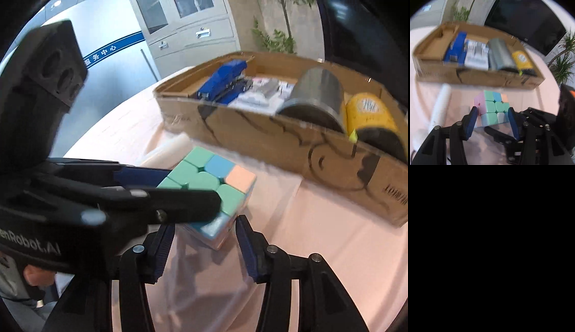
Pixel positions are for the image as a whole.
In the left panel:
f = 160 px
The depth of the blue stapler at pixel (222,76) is 16.4 centimetres.
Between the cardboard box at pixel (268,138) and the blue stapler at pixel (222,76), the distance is 10.0 centimetres.
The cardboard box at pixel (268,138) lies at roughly 13.2 centimetres from the camera.
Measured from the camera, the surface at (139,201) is 4.6 centimetres away.
